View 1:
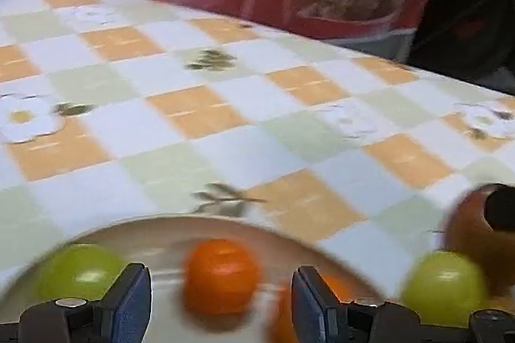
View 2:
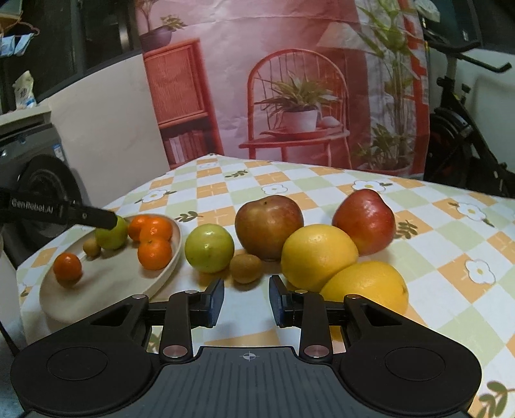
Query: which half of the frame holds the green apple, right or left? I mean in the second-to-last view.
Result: right
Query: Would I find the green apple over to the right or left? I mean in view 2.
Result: left
